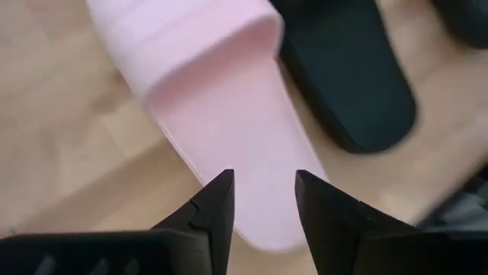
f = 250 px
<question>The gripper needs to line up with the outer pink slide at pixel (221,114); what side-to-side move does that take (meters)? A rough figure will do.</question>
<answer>left 0.03 meters</answer>
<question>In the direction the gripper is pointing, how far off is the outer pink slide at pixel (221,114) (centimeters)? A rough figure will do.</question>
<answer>8 centimeters</answer>
